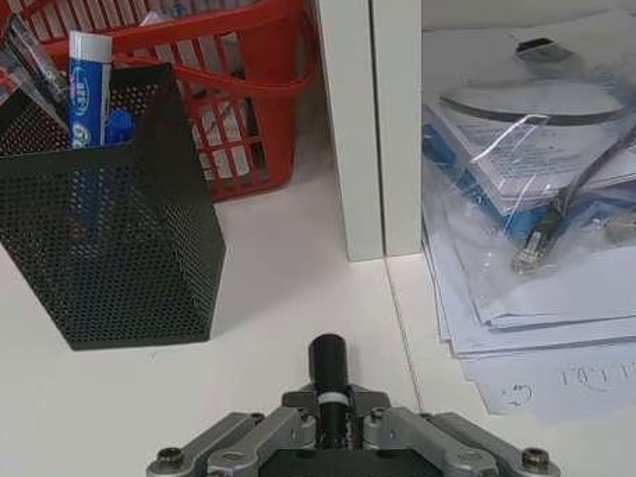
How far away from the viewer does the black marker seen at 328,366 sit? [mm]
about 209 millimetres
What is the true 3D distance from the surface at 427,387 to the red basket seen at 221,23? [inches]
about 7.6 inches
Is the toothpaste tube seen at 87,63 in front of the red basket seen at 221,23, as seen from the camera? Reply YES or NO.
YES
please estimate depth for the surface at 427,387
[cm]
about 22.5 centimetres
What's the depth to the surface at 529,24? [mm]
about 462 millimetres
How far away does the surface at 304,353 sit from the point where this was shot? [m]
about 0.247 metres
